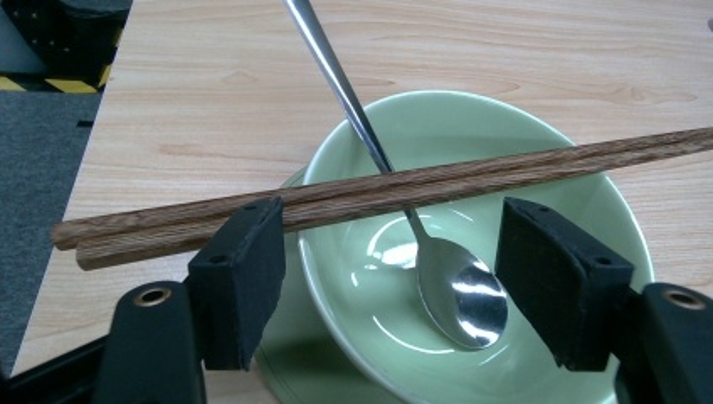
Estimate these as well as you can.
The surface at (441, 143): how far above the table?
Its height is 4.9 centimetres.
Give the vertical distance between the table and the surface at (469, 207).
Its height is 2.3 centimetres.
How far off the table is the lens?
It's 17.1 centimetres up.
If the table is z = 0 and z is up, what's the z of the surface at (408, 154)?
It's 4.5 centimetres up.
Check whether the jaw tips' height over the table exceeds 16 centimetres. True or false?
false
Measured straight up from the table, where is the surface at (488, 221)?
Its height is 2.2 centimetres.
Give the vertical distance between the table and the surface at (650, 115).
Its height is 0.0 centimetres.
